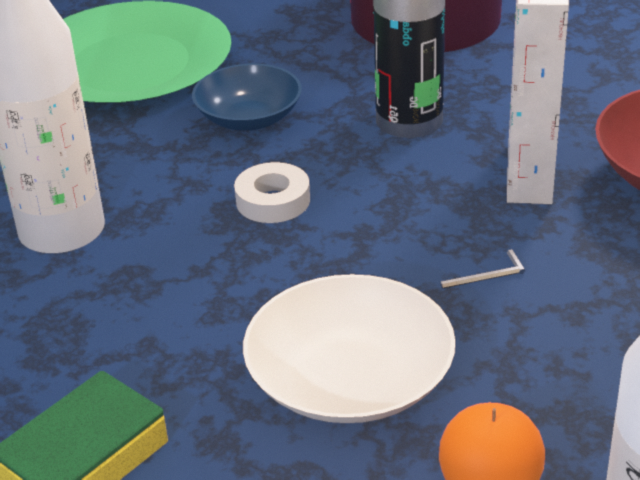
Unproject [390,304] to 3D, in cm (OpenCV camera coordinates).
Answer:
(5.5, 5.0, 98.0)

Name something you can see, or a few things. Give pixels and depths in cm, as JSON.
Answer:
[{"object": "bowl", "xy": [349, 348], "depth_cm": 96.8}]

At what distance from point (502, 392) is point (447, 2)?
513 mm

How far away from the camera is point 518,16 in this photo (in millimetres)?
1005

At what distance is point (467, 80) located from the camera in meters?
1.286

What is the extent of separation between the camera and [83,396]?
2.942 feet

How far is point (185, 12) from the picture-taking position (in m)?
1.396

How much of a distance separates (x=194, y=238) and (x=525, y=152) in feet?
0.963

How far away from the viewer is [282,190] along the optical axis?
1.143 meters

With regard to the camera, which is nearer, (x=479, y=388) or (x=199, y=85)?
(x=479, y=388)

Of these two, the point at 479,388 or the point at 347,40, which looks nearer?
the point at 479,388

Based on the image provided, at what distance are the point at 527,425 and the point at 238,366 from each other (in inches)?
9.58

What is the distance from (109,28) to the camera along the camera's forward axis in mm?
1392

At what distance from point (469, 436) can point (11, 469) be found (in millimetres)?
306

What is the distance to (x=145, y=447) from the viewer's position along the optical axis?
2.896ft

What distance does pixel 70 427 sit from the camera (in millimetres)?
873

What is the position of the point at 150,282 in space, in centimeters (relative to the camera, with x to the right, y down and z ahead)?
(-14.0, 3.5, 104.8)

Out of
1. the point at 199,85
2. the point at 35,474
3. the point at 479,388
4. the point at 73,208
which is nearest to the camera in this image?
the point at 35,474
